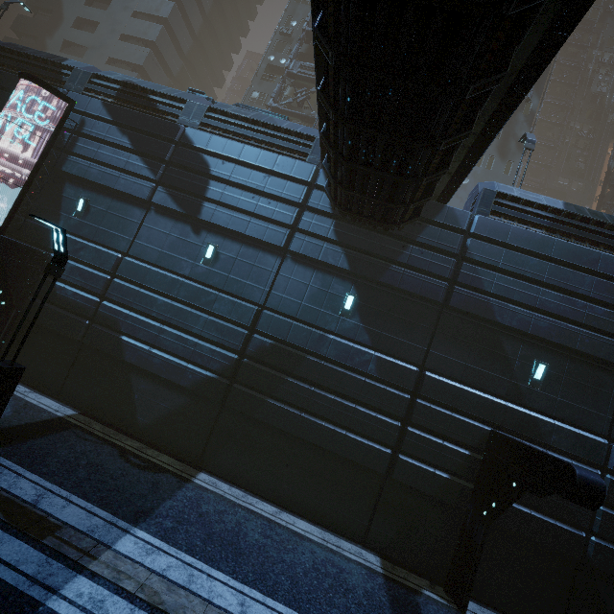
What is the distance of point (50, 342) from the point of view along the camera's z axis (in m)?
11.9

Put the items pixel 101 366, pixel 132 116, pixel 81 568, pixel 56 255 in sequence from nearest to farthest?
pixel 81 568 → pixel 56 255 → pixel 101 366 → pixel 132 116

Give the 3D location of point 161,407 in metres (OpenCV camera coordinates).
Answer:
(-5.24, 3.62, 11.08)

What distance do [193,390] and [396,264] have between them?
28.2ft

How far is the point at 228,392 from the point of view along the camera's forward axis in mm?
10805

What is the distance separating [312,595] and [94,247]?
13.4 meters

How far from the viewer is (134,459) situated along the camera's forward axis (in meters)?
9.66

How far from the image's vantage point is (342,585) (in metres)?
7.73

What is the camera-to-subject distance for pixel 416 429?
10.2 m

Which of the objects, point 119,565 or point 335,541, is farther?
point 335,541

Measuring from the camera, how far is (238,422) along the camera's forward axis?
10.8 m

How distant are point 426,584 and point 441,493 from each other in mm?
2538

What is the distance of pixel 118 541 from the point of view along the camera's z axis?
254 inches

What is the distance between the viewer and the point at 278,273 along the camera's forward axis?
37.9 feet

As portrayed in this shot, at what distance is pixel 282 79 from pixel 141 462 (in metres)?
29.9

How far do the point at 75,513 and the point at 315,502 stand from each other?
661 centimetres

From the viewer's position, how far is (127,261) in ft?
39.2

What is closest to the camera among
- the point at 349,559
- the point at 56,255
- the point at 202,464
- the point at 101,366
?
the point at 56,255

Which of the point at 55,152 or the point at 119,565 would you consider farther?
the point at 55,152

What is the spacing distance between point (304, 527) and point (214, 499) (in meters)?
2.95

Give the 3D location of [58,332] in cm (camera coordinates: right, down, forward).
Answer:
(-953, 97, 1175)

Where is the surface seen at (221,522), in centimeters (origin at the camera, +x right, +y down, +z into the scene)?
(-232, 582, 830)

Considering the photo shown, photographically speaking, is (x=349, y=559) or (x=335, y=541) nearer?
(x=349, y=559)
